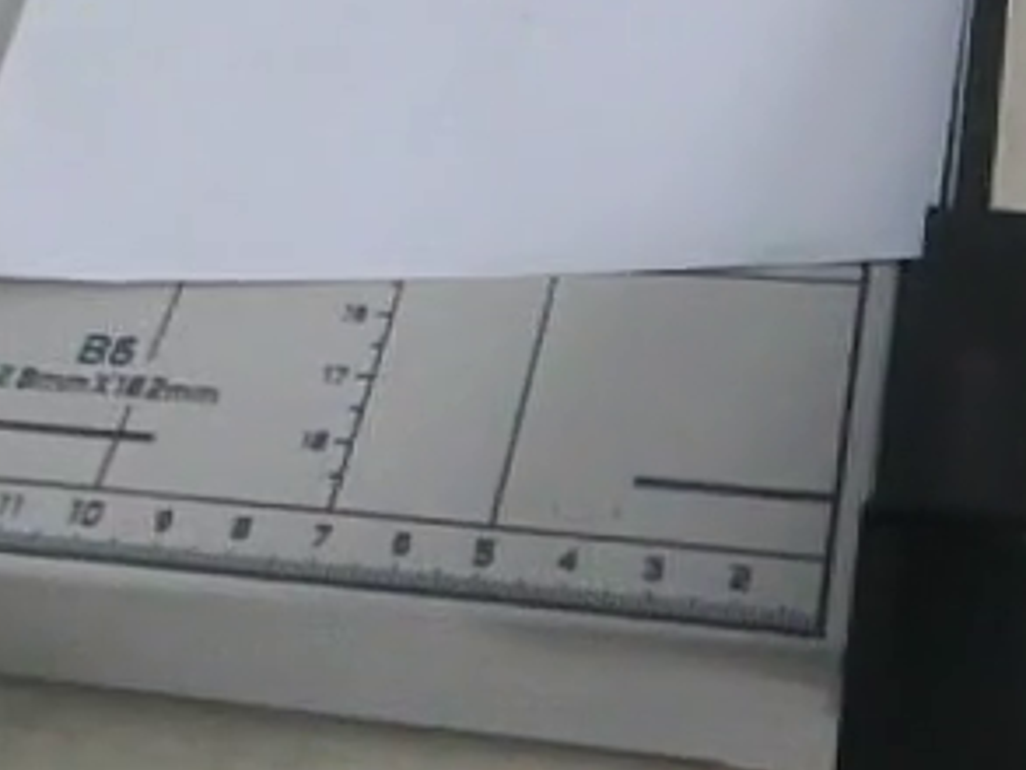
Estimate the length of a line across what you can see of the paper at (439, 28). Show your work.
Physical size ≈ 13.8 cm
Edges: (13, 46), (965, 7)
Size in pixels = √((965 − 13)² + (46 − 7)²) = 953 px
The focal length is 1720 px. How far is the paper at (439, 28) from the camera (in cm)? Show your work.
Depth = focal length × physical size ÷ size in pixels = 1720 × 13.8 ÷ 953 = 24.9 cm
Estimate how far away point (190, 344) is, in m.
0.22
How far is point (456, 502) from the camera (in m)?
0.20
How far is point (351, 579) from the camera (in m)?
0.20
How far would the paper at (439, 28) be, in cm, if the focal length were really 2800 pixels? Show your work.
Depth = focal length × physical size ÷ size in pixels = 2800 × 13.8 ÷ 953 = 40.5 cm
